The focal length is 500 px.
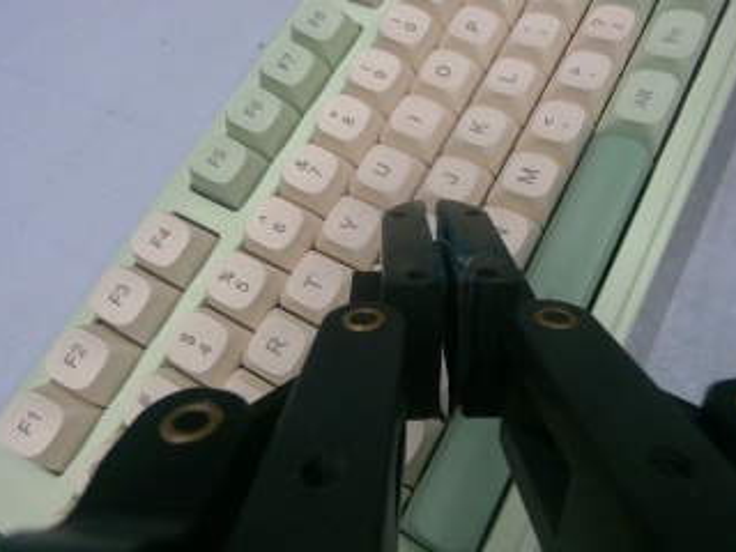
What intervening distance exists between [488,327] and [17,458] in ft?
0.441

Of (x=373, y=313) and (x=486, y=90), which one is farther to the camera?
(x=486, y=90)

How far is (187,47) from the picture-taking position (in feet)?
0.765

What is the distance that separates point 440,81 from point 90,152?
159 mm

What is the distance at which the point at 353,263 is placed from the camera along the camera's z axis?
0.137 m

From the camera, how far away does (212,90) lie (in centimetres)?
21.8

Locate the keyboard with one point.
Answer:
(320,148)

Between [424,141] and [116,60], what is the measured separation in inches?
6.97

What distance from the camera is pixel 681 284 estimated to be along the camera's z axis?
0.139 meters

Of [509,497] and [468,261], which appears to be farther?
[509,497]

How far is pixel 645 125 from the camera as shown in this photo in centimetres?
13.0

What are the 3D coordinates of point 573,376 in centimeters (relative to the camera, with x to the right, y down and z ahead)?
(2.7, 1.3, 6.4)

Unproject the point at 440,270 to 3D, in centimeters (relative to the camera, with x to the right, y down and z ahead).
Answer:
(1.3, -0.1, 8.7)

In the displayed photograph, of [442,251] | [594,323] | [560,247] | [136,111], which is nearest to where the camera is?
[594,323]

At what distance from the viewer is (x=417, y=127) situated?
14.5 cm

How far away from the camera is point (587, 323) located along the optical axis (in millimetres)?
75

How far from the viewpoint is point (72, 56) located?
25.2cm

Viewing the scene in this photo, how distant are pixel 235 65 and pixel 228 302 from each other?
13.2 centimetres
